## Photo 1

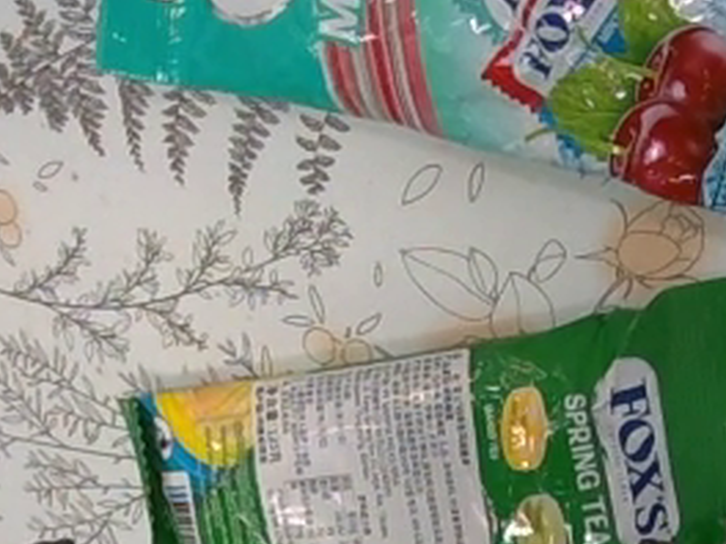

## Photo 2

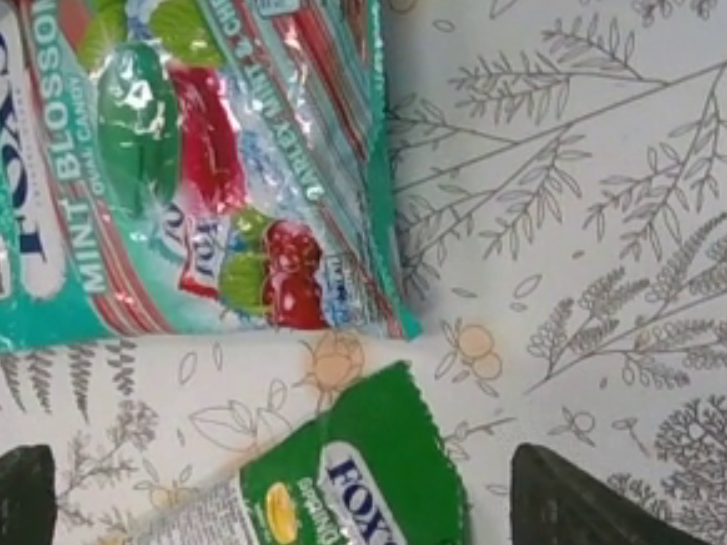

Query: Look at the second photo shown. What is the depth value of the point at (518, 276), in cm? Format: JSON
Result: {"result_cm": 27.2}
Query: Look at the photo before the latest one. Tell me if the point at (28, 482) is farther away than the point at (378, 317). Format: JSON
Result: {"result": true}
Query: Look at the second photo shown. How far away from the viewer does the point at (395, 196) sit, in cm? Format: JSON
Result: {"result_cm": 28.4}
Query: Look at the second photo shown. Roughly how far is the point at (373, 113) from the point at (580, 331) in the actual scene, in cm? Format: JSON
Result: {"result_cm": 8.0}
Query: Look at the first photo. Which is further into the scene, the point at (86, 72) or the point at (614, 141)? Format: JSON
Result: {"result": "point at (86, 72)"}
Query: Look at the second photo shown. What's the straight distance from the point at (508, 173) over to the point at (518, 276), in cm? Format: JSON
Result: {"result_cm": 2.8}
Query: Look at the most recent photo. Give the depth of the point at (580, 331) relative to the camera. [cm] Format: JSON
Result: {"result_cm": 26.6}
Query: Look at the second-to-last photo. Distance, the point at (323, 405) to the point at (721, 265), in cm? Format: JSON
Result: {"result_cm": 9.6}
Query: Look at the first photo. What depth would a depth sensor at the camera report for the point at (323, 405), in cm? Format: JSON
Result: {"result_cm": 25.8}
